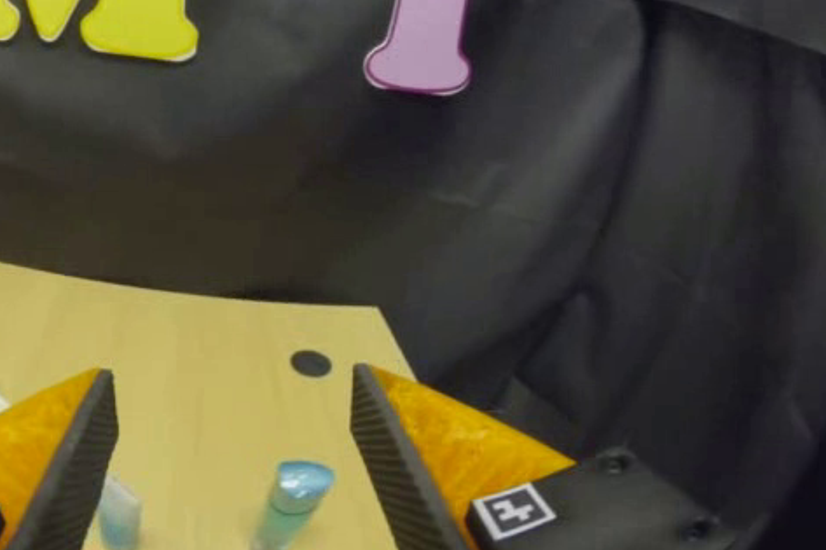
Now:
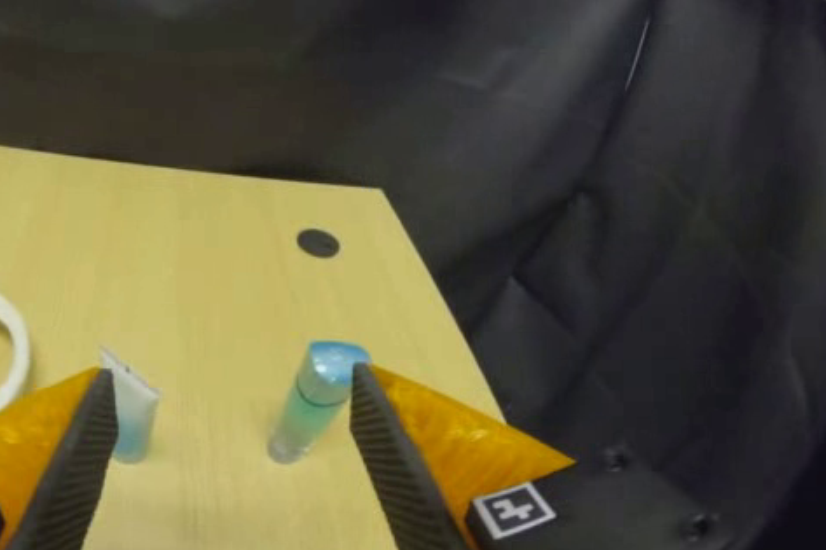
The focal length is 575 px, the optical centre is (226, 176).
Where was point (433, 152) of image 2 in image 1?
[427, 269]
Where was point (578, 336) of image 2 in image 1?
[581, 433]
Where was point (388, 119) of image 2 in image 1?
[380, 240]
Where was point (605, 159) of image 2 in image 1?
[599, 261]
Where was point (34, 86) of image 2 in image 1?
[42, 211]
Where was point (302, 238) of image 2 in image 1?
[296, 359]
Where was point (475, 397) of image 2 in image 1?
hidden
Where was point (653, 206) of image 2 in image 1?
[649, 303]
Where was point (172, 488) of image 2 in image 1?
out of view
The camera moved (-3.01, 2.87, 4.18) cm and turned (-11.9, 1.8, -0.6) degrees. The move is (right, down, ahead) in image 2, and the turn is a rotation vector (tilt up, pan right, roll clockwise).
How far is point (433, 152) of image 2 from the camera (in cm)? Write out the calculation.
Same point in image 1: (427, 269)
Lens distortion: too large to triangulate
Depth ~ 83.6 cm
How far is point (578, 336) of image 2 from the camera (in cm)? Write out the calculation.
Same point in image 1: (581, 433)
Lens distortion: too large to triangulate
Depth ~ 88.9 cm
